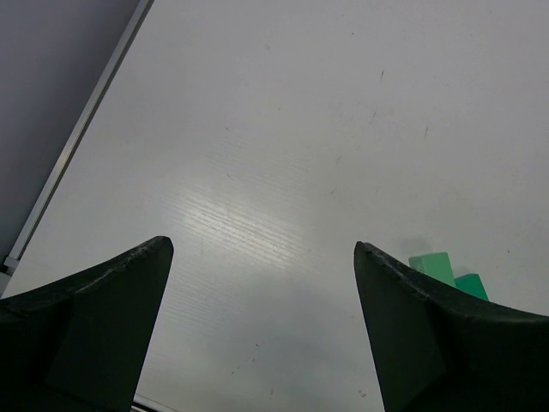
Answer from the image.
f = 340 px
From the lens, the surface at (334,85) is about 39.9 cm away.
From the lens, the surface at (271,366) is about 34.4 cm away.
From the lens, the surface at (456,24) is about 41.8 cm away.
